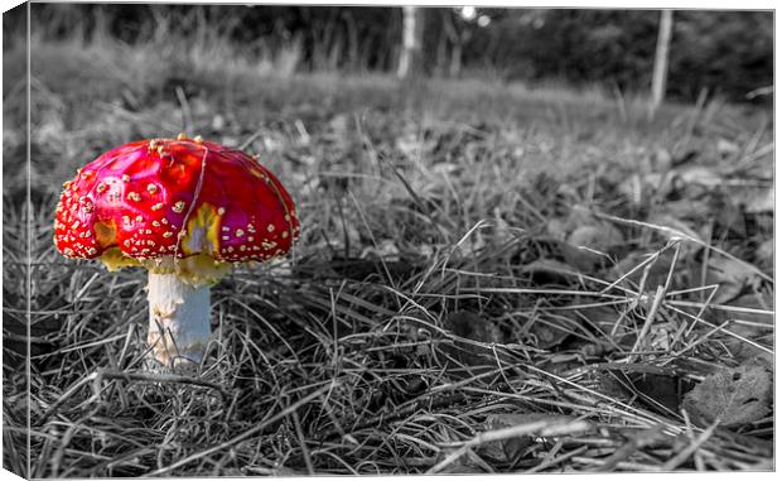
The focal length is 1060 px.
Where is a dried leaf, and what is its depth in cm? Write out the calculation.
Position in the image: (730, 397)
Opposite edges: (684, 408), (772, 386)
Size in the image = √((772 − 684)² + (408 − 386)²) = 91 px
Actual size ≈ 3.5 cm
Distance from the camera = focal length × actual size / size in the image = 1060 × 3.5 / 91 = 40.8 cm
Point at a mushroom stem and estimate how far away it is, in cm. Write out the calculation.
Position in the image: (177, 320)
Opposite edges: (172, 274), (182, 361)
Size in the image = √((182 − 172)² + (361 − 274)²) = 88 px
Actual size ≈ 3.9 cm
Distance from the camera = focal length × actual size / size in the image = 1060 × 3.9 / 88 = 47.0 cm
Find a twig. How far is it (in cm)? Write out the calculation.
Position in the image: (245, 433)
Opposite edges: (144, 476), (333, 383)
Size in the image = √((333 − 144)² + (476 − 383)²) = 211 px
Actual size ≈ 7.8 cm
Distance from the camera = focal length × actual size / size in the image = 1060 × 7.8 / 211 = 39.2 cm
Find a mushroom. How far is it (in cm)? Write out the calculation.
Position in the image: (175, 227)
Opposite edges: (57, 210), (291, 245)
Size in the image = √((291 − 57)² + (245 − 210)²) = 237 px
Actual size ≈ 9.6 cm
Distance from the camera = focal length × actual size / size in the image = 1060 × 9.6 / 237 = 42.9 cm
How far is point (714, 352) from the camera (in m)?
0.468
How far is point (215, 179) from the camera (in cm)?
42.6
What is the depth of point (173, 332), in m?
0.477
